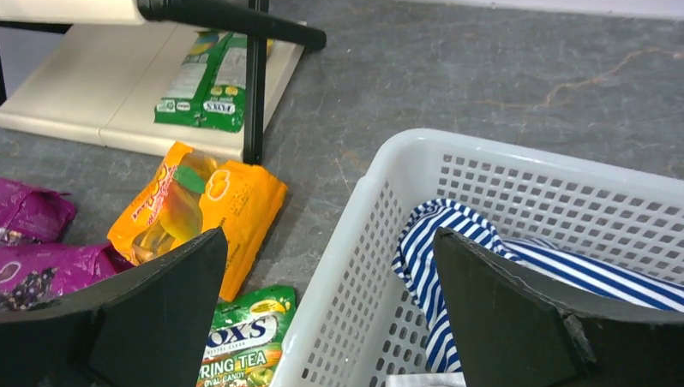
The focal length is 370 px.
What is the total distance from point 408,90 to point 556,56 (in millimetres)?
188

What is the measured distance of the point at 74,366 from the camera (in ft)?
0.201

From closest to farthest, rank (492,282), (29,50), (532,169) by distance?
1. (492,282)
2. (532,169)
3. (29,50)

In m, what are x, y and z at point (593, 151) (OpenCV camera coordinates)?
(0.264, -0.045, 0.393)

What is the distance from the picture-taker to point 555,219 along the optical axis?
0.311 m

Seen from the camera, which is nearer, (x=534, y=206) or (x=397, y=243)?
(x=534, y=206)

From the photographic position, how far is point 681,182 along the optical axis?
0.251m

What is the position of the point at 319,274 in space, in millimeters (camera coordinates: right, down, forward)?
(-16, 57, 262)

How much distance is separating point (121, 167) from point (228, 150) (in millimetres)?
175

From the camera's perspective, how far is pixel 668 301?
25.1cm

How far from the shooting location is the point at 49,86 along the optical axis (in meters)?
0.575

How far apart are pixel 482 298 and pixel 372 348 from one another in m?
0.242

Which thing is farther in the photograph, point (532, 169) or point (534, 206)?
point (534, 206)

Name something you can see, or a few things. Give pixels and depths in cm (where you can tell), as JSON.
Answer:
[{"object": "striped cloth", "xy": [445, 217], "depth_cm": 31.8}, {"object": "white mesh basket", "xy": [382, 210]}]

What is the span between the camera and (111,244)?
0.376 m

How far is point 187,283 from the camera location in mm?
108

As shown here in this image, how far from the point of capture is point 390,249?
13.06 inches

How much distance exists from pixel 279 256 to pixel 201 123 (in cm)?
20.8
